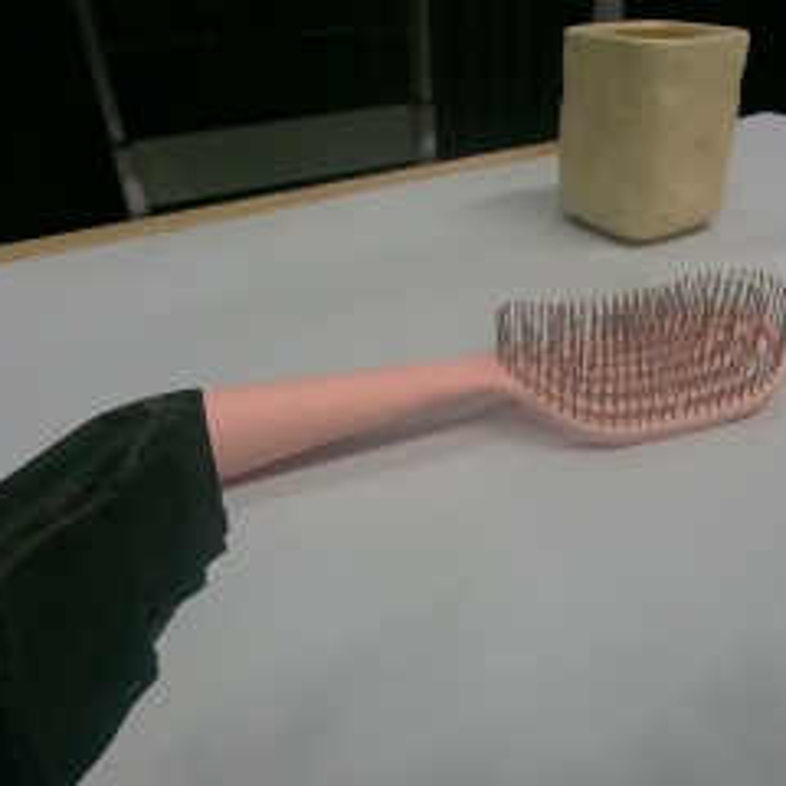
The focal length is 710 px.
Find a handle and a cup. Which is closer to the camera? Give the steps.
Handle: pixel (273, 417), depth ≈ 23.1 cm
Cup: pixel (653, 73), depth ≈ 36.1 cm
Comparison: 23.1 < 36.1
Closer: handle
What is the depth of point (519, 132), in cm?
232.9
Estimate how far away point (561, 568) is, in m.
0.21
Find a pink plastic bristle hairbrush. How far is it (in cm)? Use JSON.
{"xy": [650, 365], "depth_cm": 27.6}
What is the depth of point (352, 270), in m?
0.39
